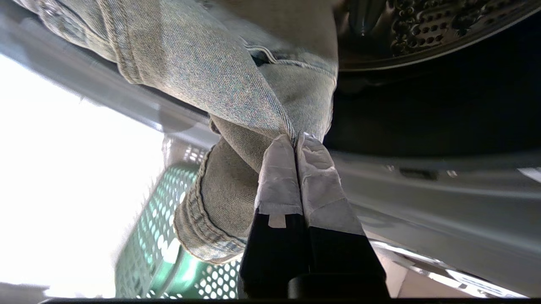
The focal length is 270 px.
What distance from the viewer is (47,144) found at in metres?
0.564

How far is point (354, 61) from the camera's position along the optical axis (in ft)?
1.100

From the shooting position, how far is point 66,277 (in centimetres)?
60.3

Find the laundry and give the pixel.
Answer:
(237,84)

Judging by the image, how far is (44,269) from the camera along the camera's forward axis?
1.896 ft

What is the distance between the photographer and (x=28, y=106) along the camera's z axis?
542mm

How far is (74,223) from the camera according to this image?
0.603 m

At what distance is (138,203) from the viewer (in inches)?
26.58

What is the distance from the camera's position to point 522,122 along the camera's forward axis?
188 mm

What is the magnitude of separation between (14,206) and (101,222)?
15.9 cm

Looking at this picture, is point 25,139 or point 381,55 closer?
point 381,55

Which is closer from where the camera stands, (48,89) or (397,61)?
(397,61)

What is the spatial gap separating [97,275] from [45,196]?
0.218 meters

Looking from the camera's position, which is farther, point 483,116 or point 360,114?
point 360,114

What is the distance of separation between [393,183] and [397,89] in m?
0.109

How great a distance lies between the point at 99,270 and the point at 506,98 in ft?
2.607

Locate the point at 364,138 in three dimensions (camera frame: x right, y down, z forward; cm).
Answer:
(10.1, -1.4, 30.0)

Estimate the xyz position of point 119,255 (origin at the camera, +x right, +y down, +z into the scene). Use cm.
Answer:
(-37.4, 25.5, 66.3)
